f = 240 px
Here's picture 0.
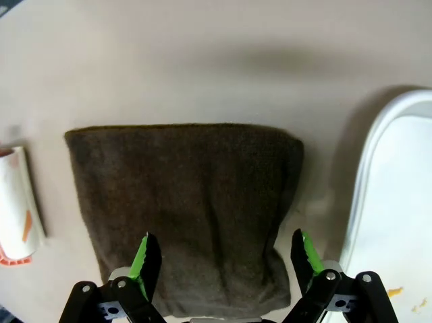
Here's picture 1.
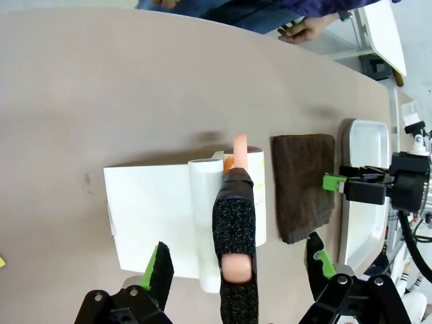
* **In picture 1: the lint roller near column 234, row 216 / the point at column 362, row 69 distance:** 334.4 cm
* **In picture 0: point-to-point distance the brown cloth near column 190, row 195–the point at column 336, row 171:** 9.6 cm
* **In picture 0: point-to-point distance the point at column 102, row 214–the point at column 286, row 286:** 15.6 cm
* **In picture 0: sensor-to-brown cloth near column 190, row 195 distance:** 15.8 cm
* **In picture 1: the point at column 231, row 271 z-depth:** 11.5 cm
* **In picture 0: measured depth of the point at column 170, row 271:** 17.6 cm
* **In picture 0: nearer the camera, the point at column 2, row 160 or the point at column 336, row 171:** The point at column 336, row 171
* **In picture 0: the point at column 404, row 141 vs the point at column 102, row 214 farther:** The point at column 102, row 214
